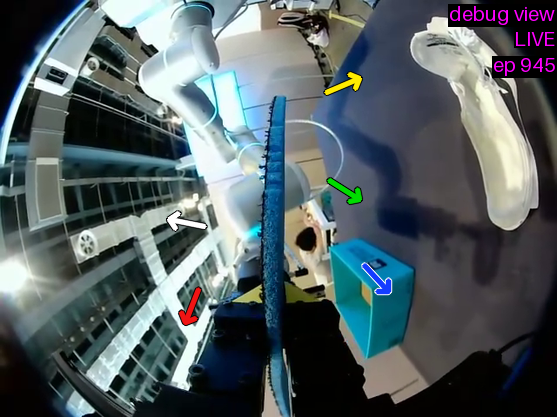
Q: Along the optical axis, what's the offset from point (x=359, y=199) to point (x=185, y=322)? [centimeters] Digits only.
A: 335.4
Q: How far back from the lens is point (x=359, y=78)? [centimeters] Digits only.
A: 38.4
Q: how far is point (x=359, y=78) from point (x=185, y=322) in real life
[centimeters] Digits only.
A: 572.7
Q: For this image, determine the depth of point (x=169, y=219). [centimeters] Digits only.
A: 475.6
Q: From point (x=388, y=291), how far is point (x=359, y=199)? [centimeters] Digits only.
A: 38.3
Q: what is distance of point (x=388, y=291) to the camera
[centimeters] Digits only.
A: 36.3
